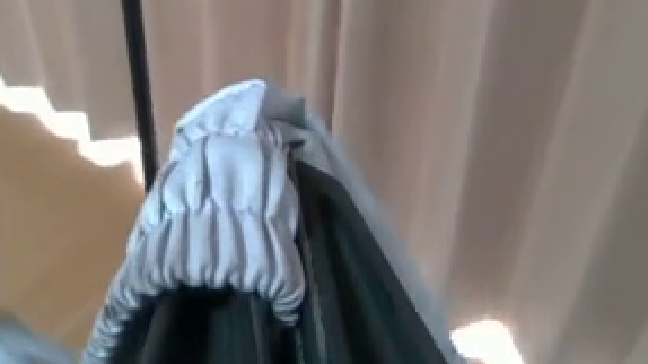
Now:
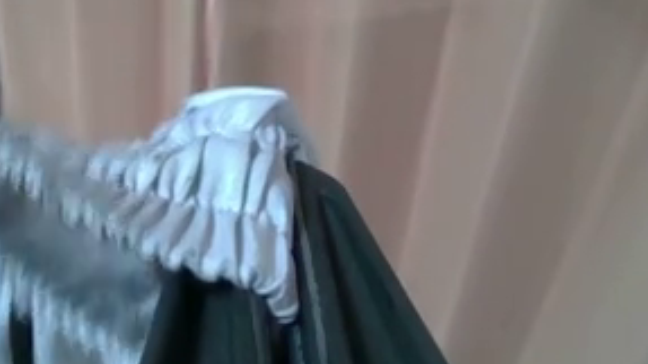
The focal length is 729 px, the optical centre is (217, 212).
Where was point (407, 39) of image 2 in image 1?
out of view
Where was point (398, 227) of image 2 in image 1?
[554, 116]
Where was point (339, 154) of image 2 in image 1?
[493, 35]
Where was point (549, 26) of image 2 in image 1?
out of view
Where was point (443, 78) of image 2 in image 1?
out of view
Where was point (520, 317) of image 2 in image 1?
out of view
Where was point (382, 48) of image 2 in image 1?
out of view
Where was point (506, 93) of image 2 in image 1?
out of view
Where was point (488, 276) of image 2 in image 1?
out of view
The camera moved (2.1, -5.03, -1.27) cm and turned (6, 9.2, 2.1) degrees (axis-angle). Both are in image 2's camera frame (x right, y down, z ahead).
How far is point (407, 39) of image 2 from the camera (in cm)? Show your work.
In image 1: out of view, so can't triangulate
Depth by eye ≈ 78.3 cm
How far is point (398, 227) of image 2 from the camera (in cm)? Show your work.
In image 1: (554, 116)
Lens distortion: small
With the camera's turn undone = (554, 116) rotated by (-6, -9.2, -2.1) degrees = (416, 187)
Disparity in y = 187 − 227 = -40 px
Pixels from centre = 187 − 212 = -25 px
Depth = (focal length × move down − pixels from centre × move ahead) ÷ disparity = (729 × (-5.03) − (-25) × (-1.27)) ÷ (-40) = (-3666.87 − 31.75) ÷ (-40) = -3698.62 ÷ (-40) = 92.5 cm
